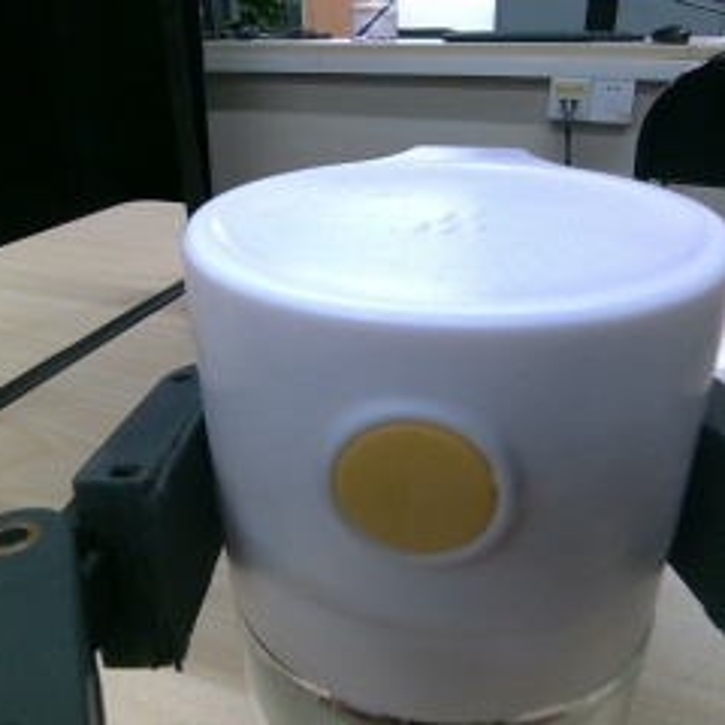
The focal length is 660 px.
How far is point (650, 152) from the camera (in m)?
0.832
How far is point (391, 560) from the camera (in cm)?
6.3
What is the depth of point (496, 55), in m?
1.366
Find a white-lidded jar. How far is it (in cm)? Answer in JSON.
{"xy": [412, 490], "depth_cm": 5.9}
